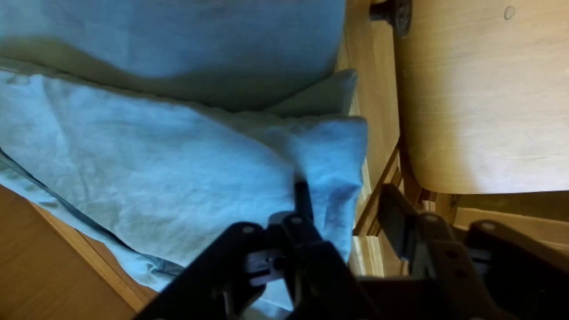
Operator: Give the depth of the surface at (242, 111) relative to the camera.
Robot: 5.6 in
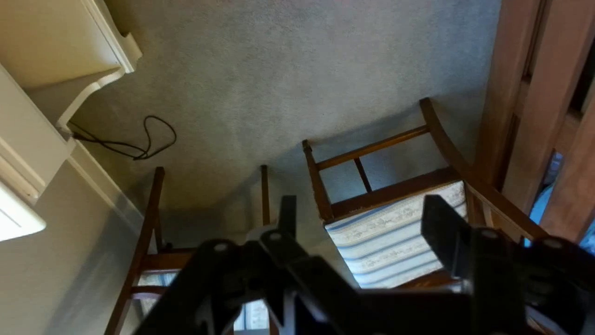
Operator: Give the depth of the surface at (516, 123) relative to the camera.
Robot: 47.8 in
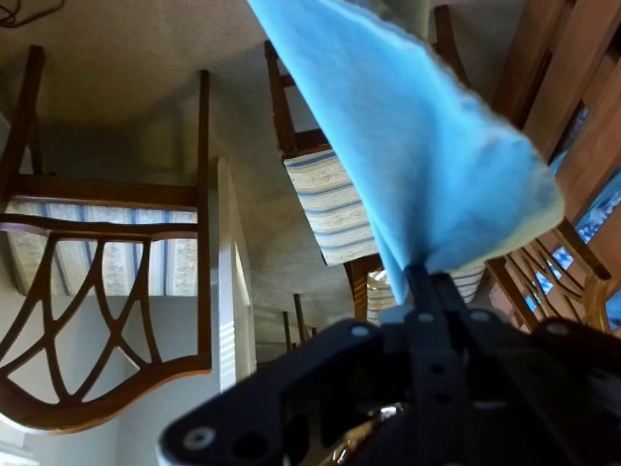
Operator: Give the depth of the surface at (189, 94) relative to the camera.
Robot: 53.8 in
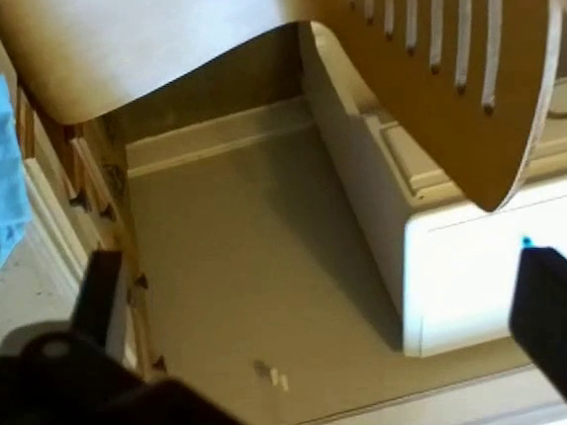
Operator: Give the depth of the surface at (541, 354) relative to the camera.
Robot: 6.2 in
